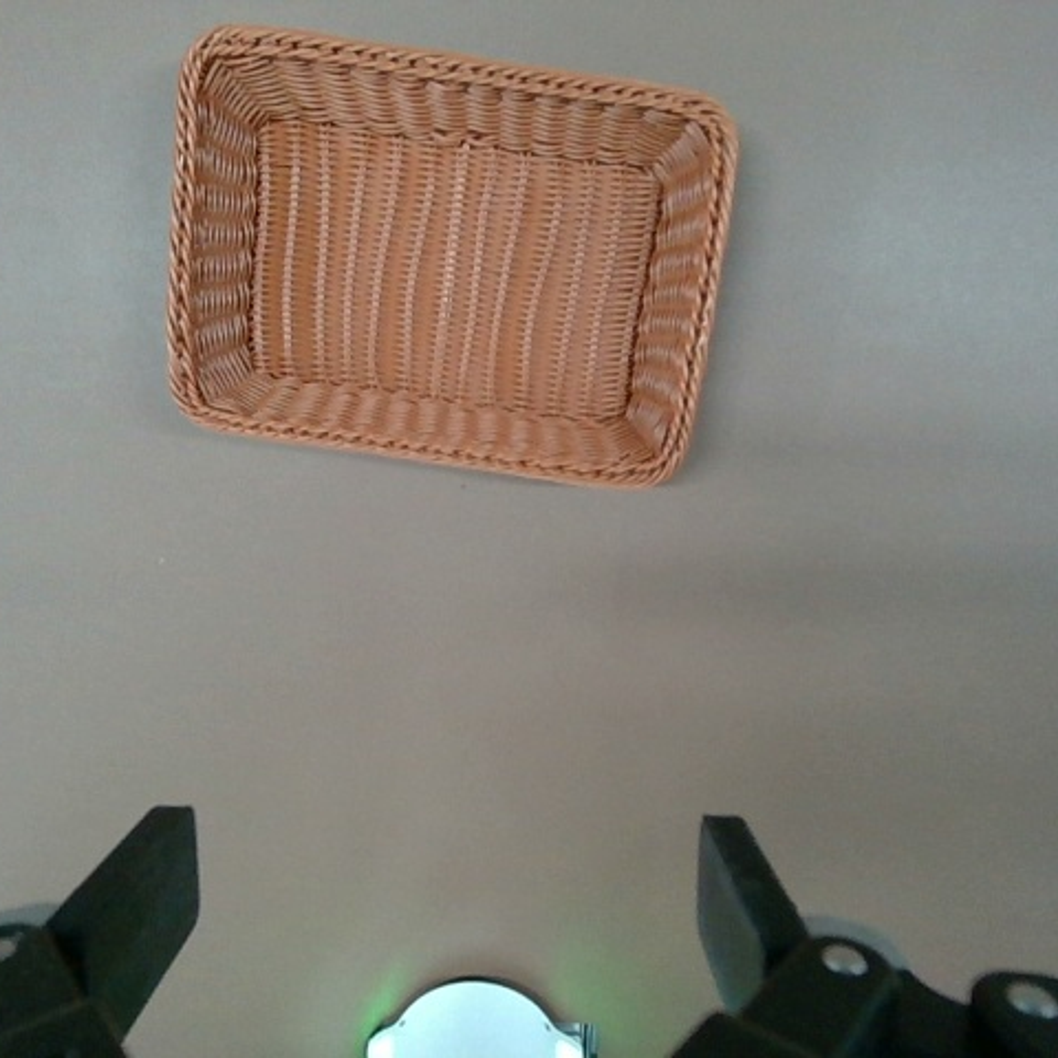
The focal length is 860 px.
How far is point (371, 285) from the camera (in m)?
0.60
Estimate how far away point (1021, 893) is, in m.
0.70
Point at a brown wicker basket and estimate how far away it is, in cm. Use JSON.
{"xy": [448, 258], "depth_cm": 59.3}
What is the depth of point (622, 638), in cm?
65.5
